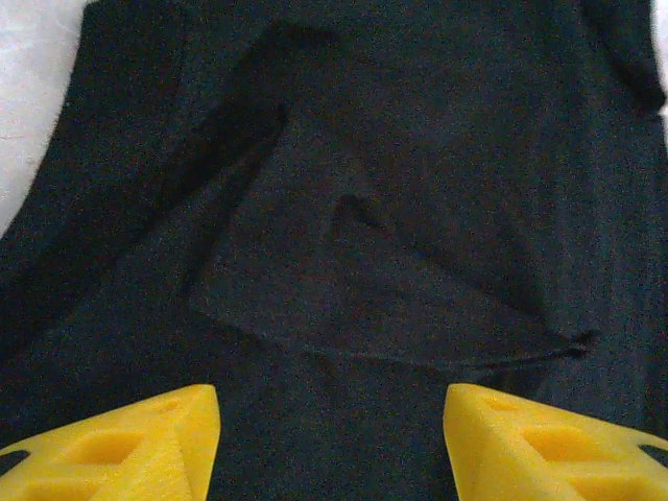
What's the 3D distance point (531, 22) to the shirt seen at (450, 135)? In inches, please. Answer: 3.4 inches
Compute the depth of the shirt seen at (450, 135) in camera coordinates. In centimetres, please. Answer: 17.5 centimetres
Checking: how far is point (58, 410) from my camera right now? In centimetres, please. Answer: 10.1 centimetres
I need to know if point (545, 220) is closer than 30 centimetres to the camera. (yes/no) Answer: yes
